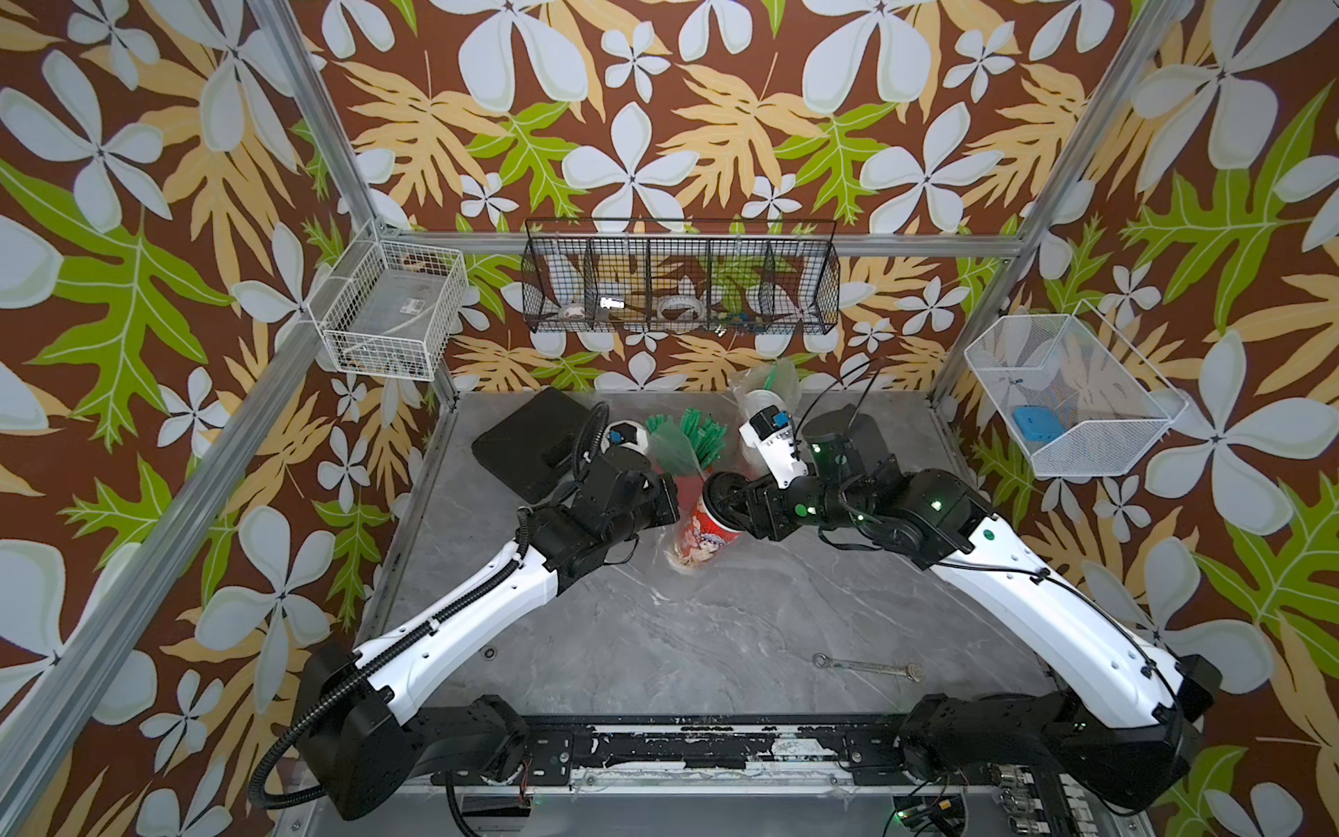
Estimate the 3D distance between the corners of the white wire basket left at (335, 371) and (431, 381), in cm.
14.6
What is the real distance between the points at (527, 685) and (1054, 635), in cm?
71.6
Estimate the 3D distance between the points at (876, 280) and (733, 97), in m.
0.457
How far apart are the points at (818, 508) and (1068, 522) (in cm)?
59.7
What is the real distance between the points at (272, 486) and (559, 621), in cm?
47.2
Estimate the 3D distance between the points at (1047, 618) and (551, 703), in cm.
68.3
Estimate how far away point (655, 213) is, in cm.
92.0
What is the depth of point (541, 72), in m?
0.752
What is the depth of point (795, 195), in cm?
89.3
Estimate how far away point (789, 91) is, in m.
0.770
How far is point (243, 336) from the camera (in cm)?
64.9
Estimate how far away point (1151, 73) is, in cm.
72.5
